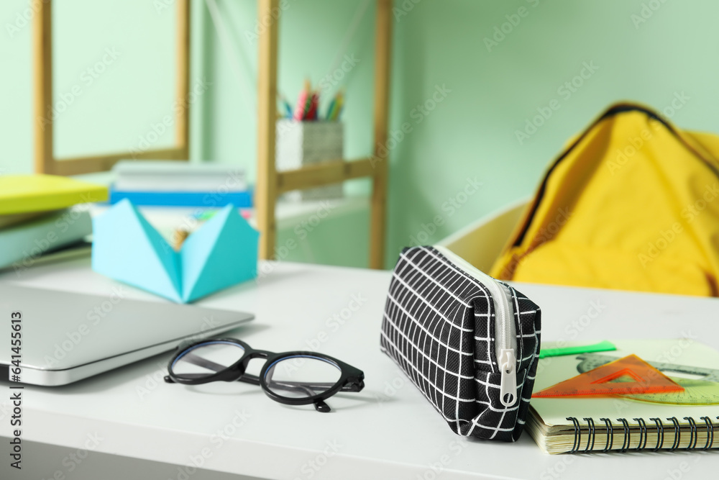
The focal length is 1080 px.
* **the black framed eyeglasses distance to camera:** 68.9 centimeters
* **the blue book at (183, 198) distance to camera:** 154.5 centimeters
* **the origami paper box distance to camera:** 87.1 centimeters
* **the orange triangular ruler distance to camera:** 66.6 centimeters
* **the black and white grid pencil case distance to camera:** 62.6 centimeters
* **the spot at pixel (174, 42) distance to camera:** 202.2 centimeters
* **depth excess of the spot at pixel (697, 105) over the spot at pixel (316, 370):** 98.3 centimeters
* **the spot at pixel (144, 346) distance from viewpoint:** 71.0 centimeters
